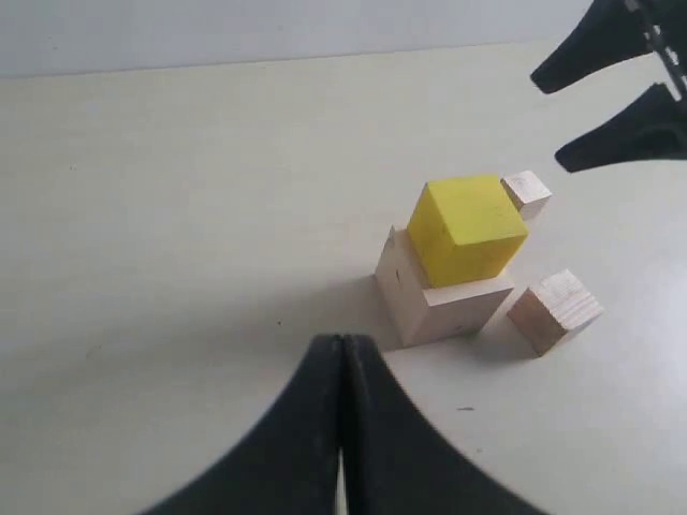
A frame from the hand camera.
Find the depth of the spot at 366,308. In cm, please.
Around 48.1 cm
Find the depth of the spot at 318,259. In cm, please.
Around 50.7 cm
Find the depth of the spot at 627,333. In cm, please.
Around 50.8 cm
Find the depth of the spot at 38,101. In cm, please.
Around 57.6 cm
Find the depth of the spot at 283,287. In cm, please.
Around 48.3 cm
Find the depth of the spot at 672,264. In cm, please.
Around 57.0 cm
